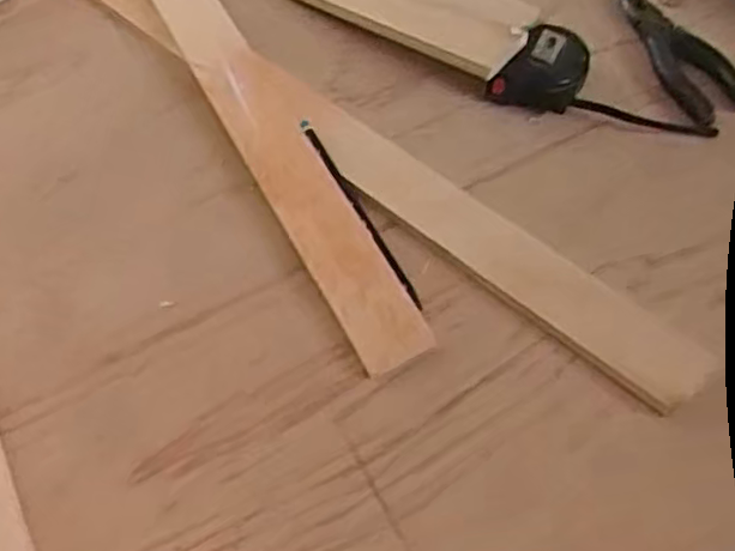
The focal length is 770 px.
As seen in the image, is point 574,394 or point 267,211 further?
point 267,211

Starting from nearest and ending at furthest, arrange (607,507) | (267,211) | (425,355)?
(607,507)
(425,355)
(267,211)

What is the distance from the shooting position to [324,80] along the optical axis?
62.0 centimetres

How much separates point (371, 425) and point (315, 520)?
0.064 metres

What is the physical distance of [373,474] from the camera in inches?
18.00

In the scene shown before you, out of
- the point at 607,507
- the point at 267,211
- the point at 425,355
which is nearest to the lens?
the point at 607,507

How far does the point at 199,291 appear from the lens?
20.64 inches

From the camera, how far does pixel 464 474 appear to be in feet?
1.498

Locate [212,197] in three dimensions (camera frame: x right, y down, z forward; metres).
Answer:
(-0.112, -0.057, 0.561)

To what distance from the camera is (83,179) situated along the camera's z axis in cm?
57.3

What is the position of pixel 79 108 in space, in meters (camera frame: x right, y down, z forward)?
(-0.227, -0.132, 0.609)

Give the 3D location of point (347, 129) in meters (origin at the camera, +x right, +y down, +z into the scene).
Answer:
(-0.015, -0.107, 0.568)

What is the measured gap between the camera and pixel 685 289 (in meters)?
0.509

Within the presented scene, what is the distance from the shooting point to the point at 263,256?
0.536m

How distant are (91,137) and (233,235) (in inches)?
5.74

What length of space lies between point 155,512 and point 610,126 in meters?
0.413

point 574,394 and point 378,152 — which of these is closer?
point 574,394

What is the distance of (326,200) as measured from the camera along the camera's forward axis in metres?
0.525

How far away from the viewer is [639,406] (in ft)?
1.540

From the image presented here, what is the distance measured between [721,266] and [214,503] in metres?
0.361

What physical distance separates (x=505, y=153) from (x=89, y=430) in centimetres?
34.5

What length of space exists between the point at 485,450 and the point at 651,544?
0.104 meters

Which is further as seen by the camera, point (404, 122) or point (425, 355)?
point (404, 122)
